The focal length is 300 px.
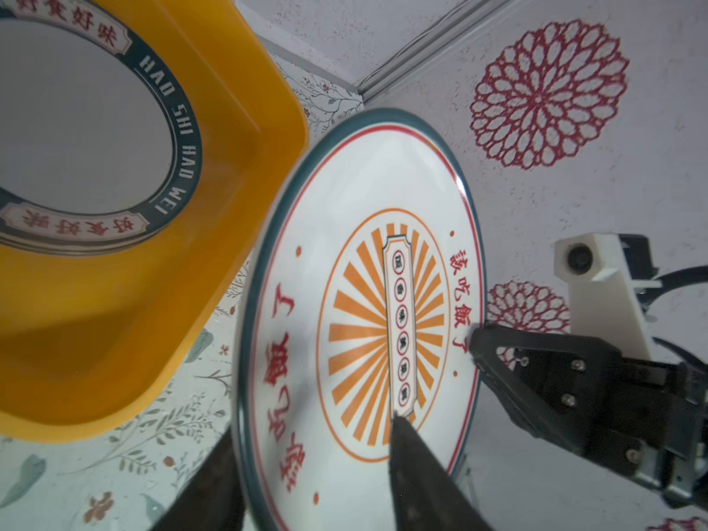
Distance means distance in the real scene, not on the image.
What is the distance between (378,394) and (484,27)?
2.149 feet

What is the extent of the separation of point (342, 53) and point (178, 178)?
0.47 meters

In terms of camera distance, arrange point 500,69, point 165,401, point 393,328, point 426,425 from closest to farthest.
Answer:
point 393,328
point 426,425
point 165,401
point 500,69

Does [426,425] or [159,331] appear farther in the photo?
[159,331]

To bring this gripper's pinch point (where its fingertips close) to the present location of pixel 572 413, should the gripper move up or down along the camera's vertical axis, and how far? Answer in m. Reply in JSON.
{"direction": "down", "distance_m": 0.033}

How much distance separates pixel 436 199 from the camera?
16.5cm

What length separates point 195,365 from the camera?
0.853ft

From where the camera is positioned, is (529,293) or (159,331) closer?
(159,331)

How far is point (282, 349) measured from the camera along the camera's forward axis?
0.09 metres

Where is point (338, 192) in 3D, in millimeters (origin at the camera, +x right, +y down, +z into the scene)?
(-6, -24, 105)

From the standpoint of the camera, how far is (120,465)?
0.668 ft

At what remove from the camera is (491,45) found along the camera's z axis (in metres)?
0.56

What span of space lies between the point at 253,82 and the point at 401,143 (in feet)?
0.92

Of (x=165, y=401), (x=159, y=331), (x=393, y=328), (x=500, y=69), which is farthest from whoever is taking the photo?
(x=500, y=69)

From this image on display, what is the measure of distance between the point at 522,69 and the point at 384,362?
0.60 meters

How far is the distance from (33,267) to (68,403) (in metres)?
0.10

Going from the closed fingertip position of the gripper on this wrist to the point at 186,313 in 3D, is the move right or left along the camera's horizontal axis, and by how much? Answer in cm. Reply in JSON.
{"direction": "left", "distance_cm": 11.5}

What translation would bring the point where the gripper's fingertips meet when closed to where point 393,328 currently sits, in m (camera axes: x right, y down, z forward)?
(0.029, -0.023, 0.049)

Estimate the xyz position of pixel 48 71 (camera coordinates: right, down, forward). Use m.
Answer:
(-0.206, -0.123, 0.176)

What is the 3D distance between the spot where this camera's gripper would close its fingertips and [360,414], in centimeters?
3.5

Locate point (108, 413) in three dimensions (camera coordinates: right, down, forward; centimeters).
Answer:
(-13.8, 7.8, 15.2)

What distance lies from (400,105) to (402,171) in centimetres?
60.6

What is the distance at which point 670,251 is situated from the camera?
0.48 metres

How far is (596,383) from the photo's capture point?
0.20 meters

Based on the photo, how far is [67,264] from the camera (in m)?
0.20

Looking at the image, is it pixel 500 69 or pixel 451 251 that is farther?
pixel 500 69

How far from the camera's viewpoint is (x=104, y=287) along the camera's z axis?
0.694 ft
